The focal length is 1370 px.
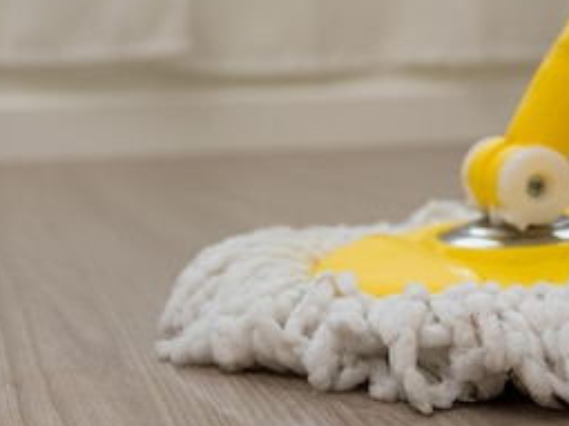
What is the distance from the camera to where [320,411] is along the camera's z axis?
0.57 meters

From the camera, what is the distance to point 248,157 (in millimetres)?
1951

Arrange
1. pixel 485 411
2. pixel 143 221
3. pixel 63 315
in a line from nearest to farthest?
pixel 485 411
pixel 63 315
pixel 143 221

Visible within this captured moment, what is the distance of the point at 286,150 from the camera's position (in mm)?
2030

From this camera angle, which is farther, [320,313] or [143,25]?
[143,25]

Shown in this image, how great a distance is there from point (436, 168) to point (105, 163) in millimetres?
506

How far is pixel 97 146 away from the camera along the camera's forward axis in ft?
6.61

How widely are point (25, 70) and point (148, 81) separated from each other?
0.18m

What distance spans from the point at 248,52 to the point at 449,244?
4.50 ft

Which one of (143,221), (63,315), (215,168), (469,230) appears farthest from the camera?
(215,168)

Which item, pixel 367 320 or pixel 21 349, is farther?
pixel 21 349

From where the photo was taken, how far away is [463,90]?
6.88 ft

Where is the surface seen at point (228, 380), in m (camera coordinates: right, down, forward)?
(-0.03, 0.08, 0.64)

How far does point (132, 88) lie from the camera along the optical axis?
204 cm

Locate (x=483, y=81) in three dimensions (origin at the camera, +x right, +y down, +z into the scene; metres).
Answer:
(0.30, -0.20, 2.11)

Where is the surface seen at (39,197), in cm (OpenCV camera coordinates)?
(-27, -2, 153)

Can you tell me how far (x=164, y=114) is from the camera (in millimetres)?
2032

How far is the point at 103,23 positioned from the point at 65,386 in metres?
1.35

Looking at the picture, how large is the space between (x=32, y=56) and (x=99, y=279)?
105 centimetres

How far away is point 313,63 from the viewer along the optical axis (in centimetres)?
203

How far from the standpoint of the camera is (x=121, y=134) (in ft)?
6.63

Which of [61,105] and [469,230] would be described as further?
[61,105]

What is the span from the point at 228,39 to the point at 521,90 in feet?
1.55
